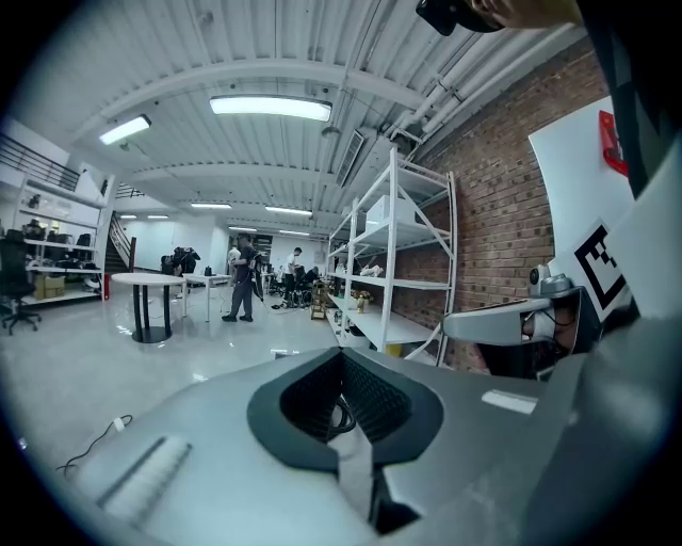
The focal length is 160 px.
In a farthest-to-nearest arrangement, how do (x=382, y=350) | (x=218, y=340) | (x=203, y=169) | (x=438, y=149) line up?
(x=203, y=169) > (x=218, y=340) > (x=438, y=149) > (x=382, y=350)

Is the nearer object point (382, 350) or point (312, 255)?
point (382, 350)

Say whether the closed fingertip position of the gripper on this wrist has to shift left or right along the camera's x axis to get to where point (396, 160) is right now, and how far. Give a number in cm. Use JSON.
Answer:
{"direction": "right", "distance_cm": 40.0}

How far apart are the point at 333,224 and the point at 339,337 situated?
4261 mm

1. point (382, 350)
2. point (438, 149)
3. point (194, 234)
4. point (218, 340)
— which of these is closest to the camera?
point (382, 350)

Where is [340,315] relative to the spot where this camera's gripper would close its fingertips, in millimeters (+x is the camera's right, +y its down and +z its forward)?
(-14, 755, 2692)

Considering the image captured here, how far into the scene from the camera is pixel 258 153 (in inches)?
85.75

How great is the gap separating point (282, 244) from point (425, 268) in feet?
15.992

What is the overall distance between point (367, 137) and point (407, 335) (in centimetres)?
210.9

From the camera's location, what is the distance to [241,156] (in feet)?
7.216

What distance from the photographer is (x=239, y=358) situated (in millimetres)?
1447

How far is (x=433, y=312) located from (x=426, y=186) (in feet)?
3.794

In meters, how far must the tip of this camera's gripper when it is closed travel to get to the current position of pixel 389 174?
1.322

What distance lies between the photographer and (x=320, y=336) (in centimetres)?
243.4

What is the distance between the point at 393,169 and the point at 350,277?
3.963 feet

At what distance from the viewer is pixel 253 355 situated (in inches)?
62.09

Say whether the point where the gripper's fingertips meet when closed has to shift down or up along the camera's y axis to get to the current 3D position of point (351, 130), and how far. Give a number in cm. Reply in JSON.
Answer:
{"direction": "up", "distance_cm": 191.2}

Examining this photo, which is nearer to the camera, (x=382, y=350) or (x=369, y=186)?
(x=382, y=350)

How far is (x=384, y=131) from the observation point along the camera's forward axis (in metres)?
1.586

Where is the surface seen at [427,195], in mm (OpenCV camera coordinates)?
(844, -720, 1377)

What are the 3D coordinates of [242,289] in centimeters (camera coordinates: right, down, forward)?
(-169.8, 34.4, 252.7)

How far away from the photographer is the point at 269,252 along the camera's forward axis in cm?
523.2

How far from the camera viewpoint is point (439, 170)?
1.345 m

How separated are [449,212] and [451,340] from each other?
1.118 meters

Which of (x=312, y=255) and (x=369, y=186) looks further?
(x=312, y=255)

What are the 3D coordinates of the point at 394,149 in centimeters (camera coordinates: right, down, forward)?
(39.9, -88.8, 100.0)

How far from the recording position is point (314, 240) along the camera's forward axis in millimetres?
5714
